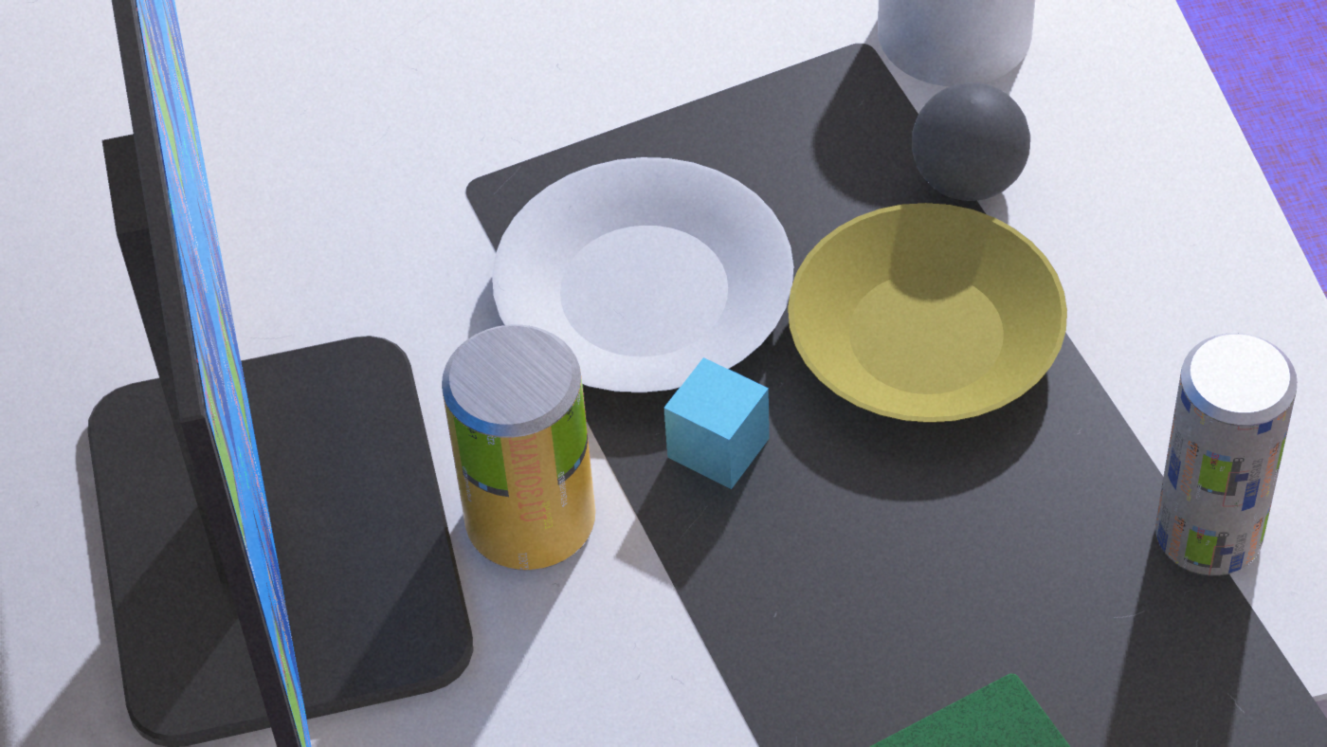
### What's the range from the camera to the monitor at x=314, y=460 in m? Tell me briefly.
Estimated at 1.48 m.

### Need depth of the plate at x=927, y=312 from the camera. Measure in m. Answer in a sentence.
The camera is 1.53 m from the plate at x=927, y=312.

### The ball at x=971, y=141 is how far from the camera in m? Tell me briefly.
Around 1.53 m.

